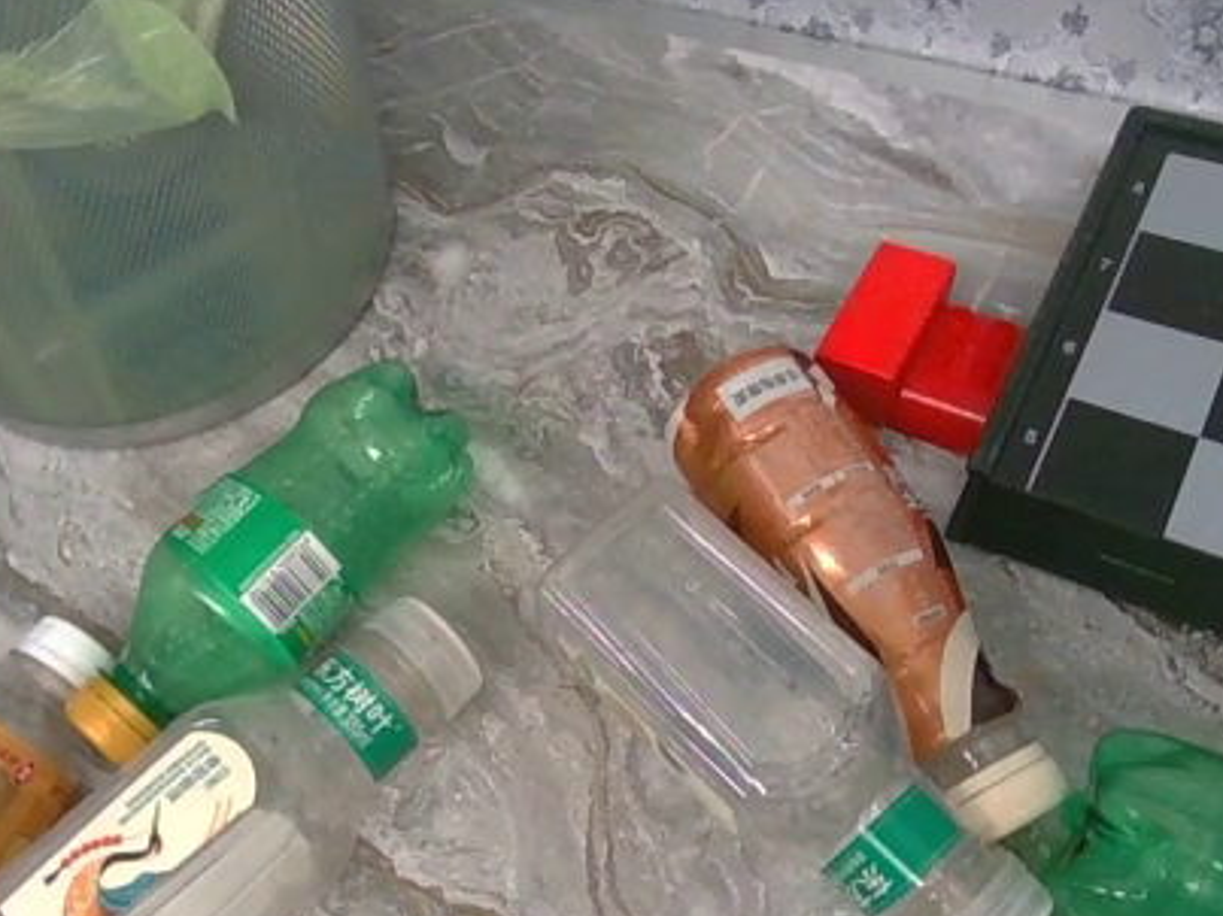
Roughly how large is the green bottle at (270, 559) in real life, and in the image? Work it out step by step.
Real size ≈ 15.3 cm
Edges: (91, 743), (420, 407)
Apparent size = sqrt((420 - 91)^2 + (743 - 407)^2) = 470 px
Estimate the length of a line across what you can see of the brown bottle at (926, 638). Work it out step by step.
Real size ≈ 16.1 cm
Edges: (711, 374), (1058, 800)
Apparent size = sqrt((1058 - 711)^2 + (800 - 374)^2) = 549 px
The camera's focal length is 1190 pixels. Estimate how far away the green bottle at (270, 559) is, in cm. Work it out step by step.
Distance from the camera = focal length * real size / apparent size = 1190 * 15.3 / 470 = 38.7 cm
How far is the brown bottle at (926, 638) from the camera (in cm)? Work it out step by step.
Distance from the camera = focal length * real size / apparent size = 1190 * 16.1 / 549 = 34.9 cm
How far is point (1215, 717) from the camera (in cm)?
36.3
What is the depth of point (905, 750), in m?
0.329
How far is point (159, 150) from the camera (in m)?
0.356
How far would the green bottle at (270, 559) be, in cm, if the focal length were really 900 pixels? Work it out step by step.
Distance from the camera = focal length * real size / apparent size = 900 * 15.3 / 470 = 29.3 cm
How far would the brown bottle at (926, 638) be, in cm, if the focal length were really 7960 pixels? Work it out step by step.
Distance from the camera = focal length * real size / apparent size = 7960 * 16.1 / 549 = 233.4 cm
